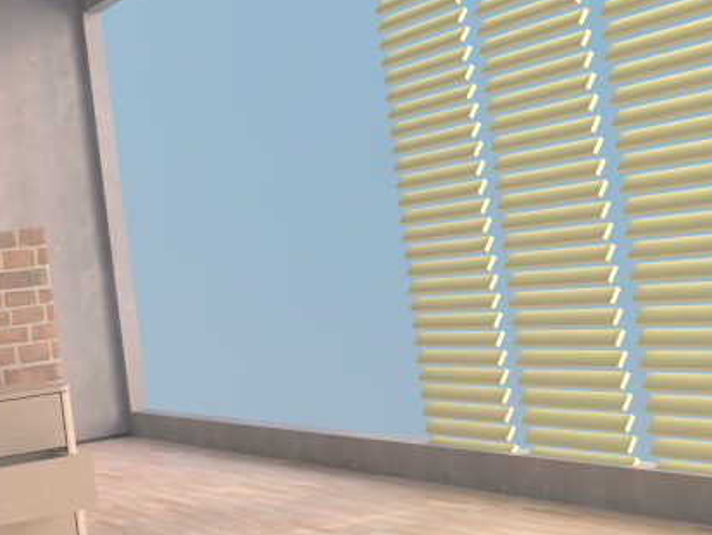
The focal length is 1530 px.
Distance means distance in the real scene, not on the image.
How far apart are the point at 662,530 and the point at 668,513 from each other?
16 cm

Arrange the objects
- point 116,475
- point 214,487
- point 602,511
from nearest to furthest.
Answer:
1. point 602,511
2. point 214,487
3. point 116,475

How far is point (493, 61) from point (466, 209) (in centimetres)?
53

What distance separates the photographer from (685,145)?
4.29 m

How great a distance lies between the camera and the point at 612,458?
472 centimetres

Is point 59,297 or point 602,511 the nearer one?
point 602,511

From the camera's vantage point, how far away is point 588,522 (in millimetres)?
4539

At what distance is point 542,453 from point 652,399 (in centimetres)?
62

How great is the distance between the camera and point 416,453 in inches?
223

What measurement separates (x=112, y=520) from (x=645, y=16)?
2642 millimetres

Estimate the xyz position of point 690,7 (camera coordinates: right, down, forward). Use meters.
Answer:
(0.90, -0.70, 4.19)

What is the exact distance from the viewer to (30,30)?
826 centimetres

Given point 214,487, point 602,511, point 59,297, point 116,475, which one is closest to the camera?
point 602,511

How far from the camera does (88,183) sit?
8375 mm

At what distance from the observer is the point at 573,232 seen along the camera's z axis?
4.76 m

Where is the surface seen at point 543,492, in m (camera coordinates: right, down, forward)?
(0.61, 0.73, 4.98)

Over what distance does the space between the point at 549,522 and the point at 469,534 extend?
25cm

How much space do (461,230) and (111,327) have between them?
3581 mm

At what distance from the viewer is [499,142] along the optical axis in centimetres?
506

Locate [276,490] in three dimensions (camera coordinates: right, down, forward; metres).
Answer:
(-0.30, 0.85, 5.82)

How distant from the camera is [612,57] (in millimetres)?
4477

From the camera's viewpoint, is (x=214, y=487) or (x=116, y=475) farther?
(x=116, y=475)
